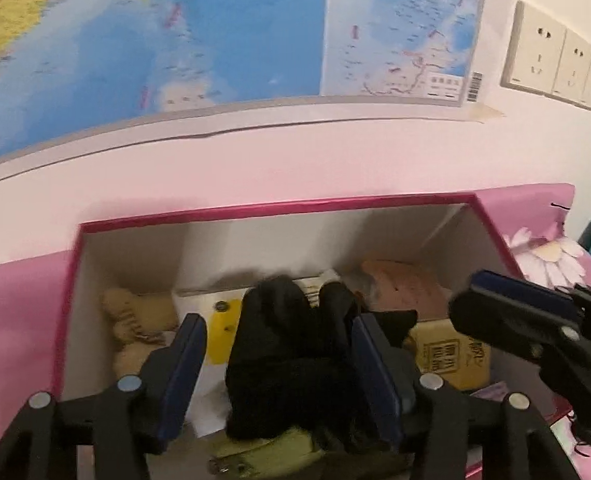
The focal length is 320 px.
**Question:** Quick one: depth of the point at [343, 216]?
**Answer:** 210 mm

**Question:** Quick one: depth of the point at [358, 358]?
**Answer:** 104 mm

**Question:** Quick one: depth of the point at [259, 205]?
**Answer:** 191 mm

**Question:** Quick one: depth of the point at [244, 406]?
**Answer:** 135 mm

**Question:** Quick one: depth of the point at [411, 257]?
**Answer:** 269 mm

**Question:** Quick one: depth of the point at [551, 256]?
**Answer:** 323 mm

